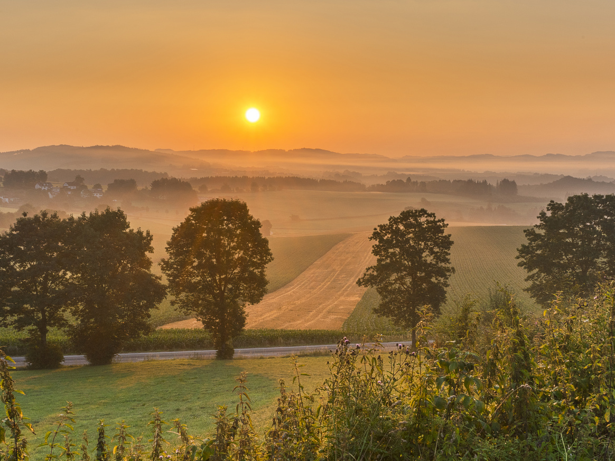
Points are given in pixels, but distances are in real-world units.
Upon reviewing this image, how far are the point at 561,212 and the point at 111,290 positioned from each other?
116ft

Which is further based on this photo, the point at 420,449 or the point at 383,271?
the point at 383,271

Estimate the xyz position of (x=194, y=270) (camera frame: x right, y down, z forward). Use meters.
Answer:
(-8.60, 3.02, 36.57)

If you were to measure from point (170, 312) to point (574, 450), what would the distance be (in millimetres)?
56957

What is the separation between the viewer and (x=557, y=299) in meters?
5.87

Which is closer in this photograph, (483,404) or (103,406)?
(483,404)

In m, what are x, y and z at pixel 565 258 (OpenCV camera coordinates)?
(20.77, 2.26, 38.86)

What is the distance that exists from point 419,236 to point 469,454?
35140mm

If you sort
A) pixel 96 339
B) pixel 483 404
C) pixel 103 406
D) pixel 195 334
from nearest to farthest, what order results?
pixel 483 404
pixel 103 406
pixel 96 339
pixel 195 334

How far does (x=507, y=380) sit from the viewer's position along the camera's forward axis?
13.8 ft

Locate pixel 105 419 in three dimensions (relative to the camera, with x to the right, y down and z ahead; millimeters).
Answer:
(-6913, 6468, 16520)

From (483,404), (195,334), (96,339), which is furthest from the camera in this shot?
(195,334)

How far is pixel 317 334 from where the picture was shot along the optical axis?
45473mm

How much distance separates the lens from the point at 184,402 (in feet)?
66.8

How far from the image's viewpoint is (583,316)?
530cm

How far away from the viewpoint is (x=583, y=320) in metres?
4.94

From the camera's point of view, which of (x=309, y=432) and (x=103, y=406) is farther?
(x=103, y=406)

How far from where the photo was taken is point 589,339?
4553mm

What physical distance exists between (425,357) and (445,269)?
34992 mm

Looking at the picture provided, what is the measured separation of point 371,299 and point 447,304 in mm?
10667

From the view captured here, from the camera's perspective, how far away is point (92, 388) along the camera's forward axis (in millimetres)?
25733

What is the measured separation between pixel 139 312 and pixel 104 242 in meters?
5.95

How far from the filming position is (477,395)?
13.1ft
